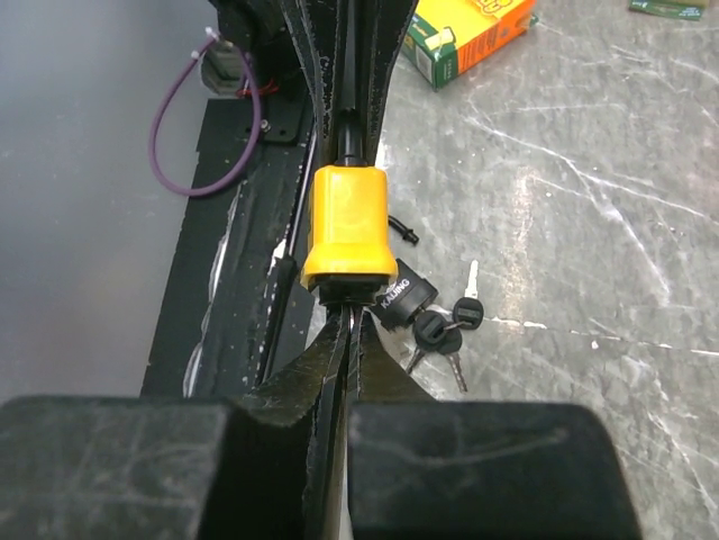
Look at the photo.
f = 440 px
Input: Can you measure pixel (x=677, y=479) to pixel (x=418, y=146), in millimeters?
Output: Approx. 364 mm.
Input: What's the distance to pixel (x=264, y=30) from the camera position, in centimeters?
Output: Approx. 38.3 cm.
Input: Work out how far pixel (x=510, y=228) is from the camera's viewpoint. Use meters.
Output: Approx. 0.414 m.
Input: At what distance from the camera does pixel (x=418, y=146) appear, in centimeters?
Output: Approx. 44.7 cm.
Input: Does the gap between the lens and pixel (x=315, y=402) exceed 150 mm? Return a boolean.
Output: False
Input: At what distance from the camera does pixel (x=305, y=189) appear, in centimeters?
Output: Approx. 46.1 cm.
